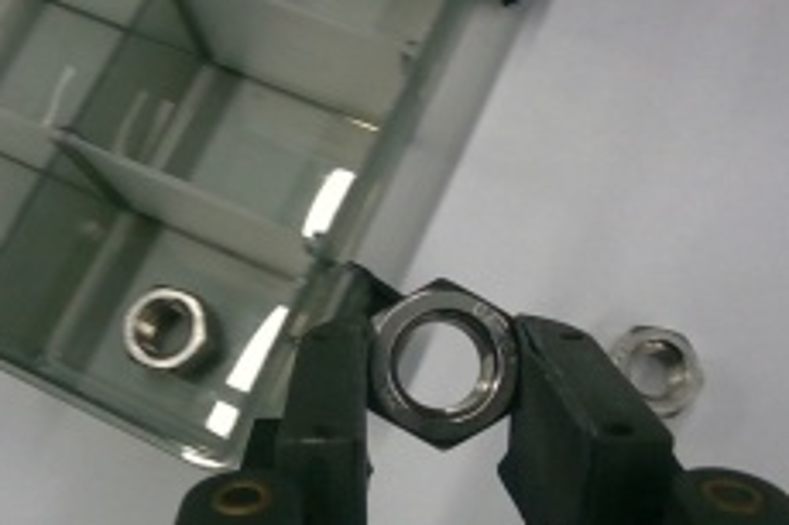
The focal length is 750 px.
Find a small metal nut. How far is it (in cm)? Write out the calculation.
Location: (656, 348)
Edges: (632, 329), (691, 400)
Size in the image = √((691 − 632)² + (400 − 329)²) = 92 px
Actual size ≈ 2.2 cm
Depth = focal length × actual size / size in the image = 750 × 2.2 / 92 = 17.9 cm
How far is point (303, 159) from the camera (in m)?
0.203
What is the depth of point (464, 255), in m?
0.195
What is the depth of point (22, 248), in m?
0.165
